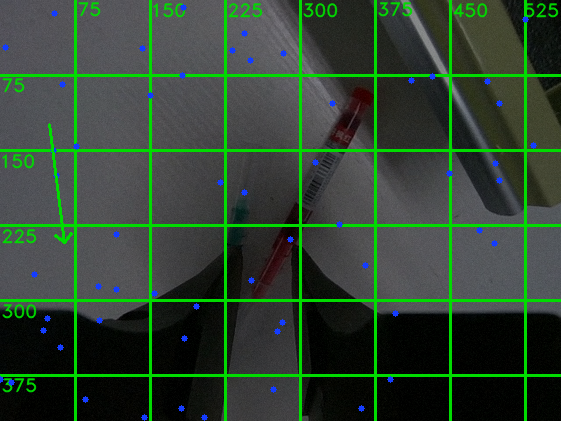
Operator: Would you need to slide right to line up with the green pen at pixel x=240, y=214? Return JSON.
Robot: {"answer": false}
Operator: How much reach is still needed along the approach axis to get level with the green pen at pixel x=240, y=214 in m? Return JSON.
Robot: {"answer_m": 0.026}
